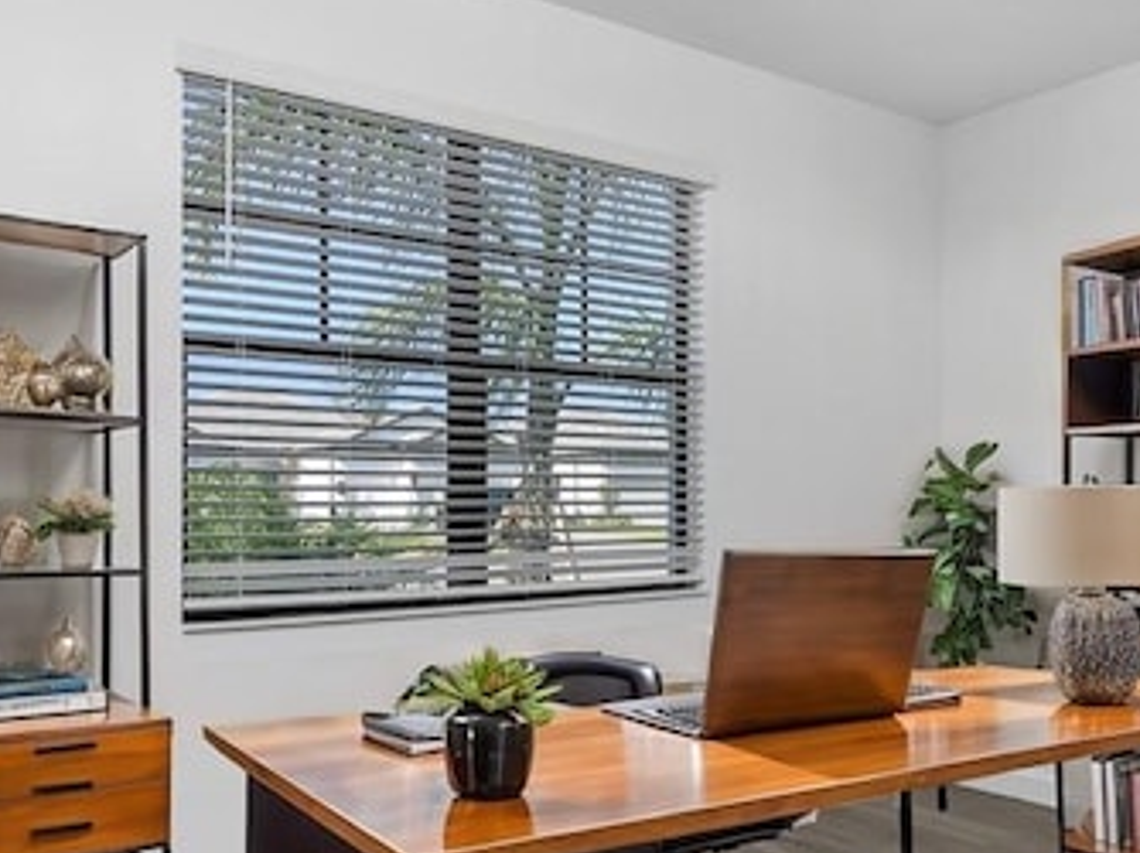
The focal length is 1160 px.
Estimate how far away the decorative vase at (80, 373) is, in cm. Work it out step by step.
Opposite edges: (77, 336), (77, 409)
True span ≈ 17.0 cm
Span in the image = 409 - 336 = 73 px
Depth = focal length × true span / span in the image = 1160 × 17.0 / 73 = 270.1 cm
